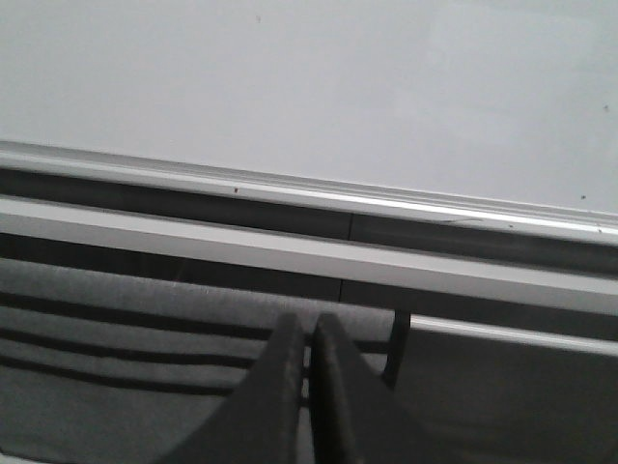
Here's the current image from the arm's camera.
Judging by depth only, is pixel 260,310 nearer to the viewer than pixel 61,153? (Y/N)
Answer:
N
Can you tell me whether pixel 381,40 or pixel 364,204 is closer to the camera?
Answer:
Pixel 381,40 is nearer.
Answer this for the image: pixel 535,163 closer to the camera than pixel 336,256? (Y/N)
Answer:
Y
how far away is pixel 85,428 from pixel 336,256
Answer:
That's roughly 13.4 inches.
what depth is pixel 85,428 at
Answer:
About 18.6 inches.
